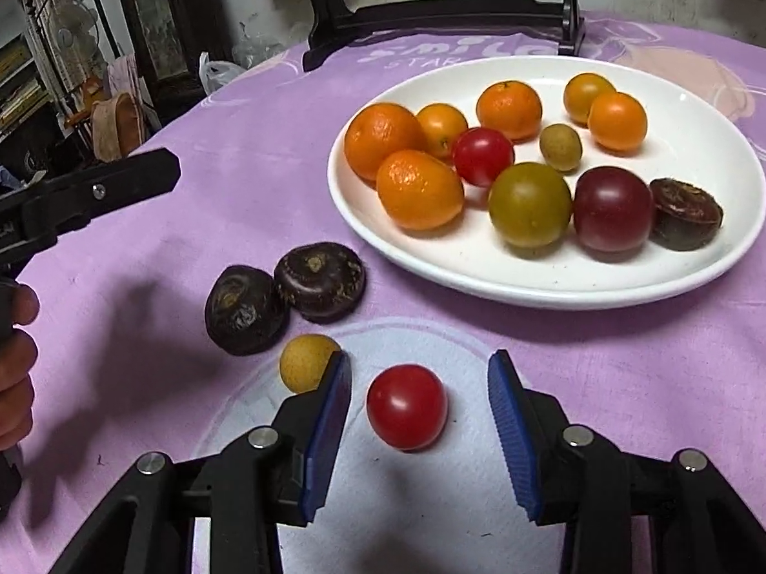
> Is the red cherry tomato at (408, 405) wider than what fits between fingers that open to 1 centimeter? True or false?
true
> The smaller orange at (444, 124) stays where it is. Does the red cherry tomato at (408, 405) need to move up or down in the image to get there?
up
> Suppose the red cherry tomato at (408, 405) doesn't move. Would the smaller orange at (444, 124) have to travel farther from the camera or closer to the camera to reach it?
closer
